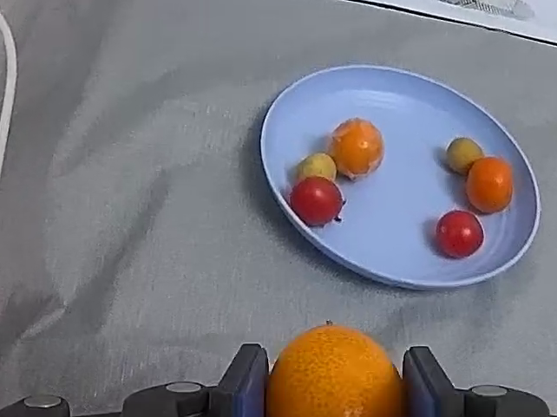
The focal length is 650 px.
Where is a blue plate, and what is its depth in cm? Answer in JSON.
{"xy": [354, 259], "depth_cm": 37.3}
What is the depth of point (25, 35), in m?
0.31
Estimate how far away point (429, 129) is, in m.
0.48
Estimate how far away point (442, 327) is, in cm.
37.8
